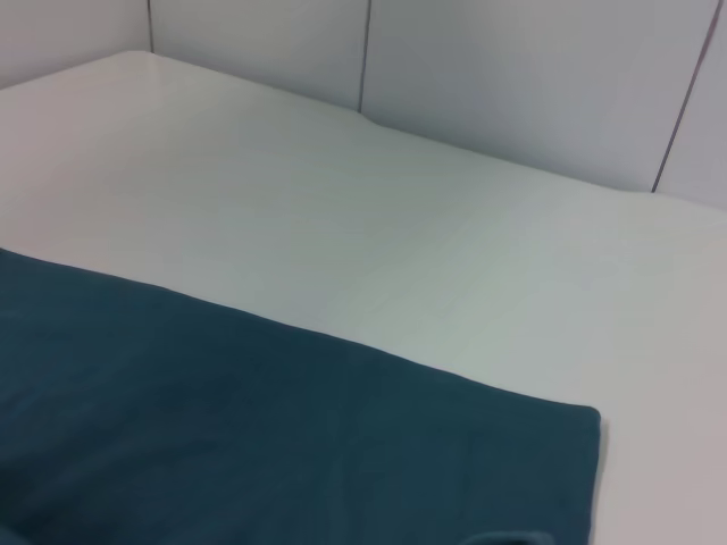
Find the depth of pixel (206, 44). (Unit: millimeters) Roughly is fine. 1046 mm.
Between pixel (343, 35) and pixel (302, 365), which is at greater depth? Pixel (343, 35).
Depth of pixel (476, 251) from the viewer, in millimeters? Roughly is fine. 664 mm.
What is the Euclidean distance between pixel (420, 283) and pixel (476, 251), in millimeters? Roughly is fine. 87 mm.
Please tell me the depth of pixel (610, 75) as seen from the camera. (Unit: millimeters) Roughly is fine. 776 mm.
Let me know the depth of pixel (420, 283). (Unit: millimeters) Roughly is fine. 606 mm.
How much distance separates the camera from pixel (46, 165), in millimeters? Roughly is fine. 733 mm.
